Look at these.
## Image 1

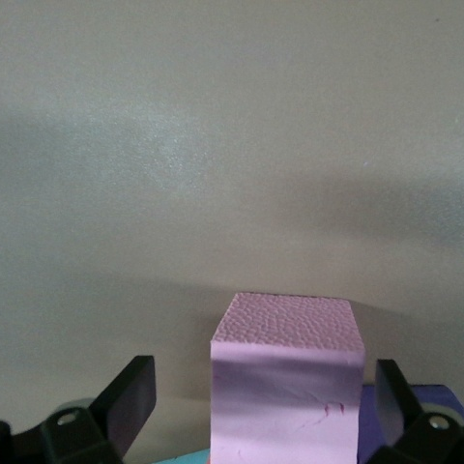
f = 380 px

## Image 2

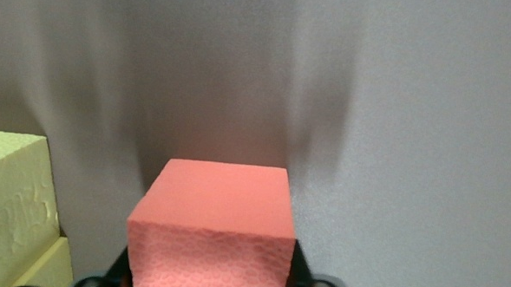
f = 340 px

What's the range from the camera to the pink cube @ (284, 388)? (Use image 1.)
Estimated at 5.7in.
